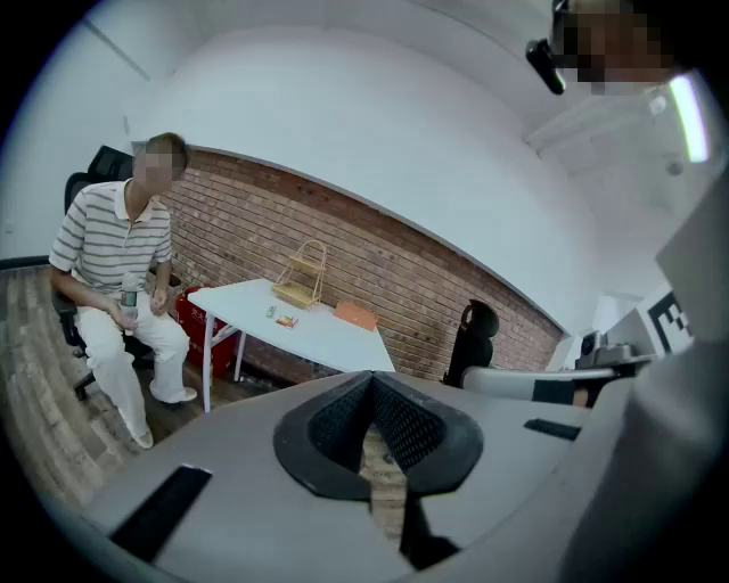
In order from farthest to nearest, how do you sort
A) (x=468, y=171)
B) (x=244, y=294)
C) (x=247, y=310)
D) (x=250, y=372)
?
(x=250, y=372) → (x=468, y=171) → (x=244, y=294) → (x=247, y=310)

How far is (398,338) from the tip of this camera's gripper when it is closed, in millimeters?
1123

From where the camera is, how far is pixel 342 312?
945 millimetres

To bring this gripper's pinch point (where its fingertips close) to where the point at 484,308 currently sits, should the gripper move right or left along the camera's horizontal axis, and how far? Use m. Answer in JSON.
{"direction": "right", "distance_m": 0.603}

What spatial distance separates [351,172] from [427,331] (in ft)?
3.797

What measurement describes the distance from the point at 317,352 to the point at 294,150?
1.088 metres

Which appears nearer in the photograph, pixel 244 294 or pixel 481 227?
pixel 244 294

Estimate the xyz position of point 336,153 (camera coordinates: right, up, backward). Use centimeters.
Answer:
(-18.4, 79.0, -82.4)

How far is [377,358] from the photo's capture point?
668 millimetres

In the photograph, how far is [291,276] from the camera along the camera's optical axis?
103.2 centimetres

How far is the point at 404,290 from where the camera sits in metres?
1.135

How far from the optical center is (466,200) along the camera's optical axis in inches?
36.85

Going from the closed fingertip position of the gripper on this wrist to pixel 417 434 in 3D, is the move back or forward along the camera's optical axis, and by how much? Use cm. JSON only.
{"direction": "back", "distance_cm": 4.5}

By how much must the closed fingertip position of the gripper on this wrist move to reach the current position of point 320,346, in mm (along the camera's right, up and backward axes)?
(-175, -145, -461)

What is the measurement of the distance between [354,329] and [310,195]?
86.7 cm

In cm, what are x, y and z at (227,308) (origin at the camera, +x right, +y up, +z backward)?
(-49.3, -6.2, -49.9)

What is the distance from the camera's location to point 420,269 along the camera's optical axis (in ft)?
3.698

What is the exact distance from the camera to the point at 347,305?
100.8 cm

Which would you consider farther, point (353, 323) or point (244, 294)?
point (353, 323)

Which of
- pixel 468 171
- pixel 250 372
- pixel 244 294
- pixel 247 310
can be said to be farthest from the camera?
pixel 250 372

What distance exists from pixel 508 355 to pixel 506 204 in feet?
4.576

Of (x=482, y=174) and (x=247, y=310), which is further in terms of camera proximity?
(x=482, y=174)

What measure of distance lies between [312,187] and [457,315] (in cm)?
136.1

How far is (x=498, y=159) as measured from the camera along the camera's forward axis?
2.956 ft

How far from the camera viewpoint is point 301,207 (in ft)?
3.217

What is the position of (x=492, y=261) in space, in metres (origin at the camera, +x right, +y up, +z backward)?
(0.858, 0.200, -1.029)

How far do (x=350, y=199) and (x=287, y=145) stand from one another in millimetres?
518
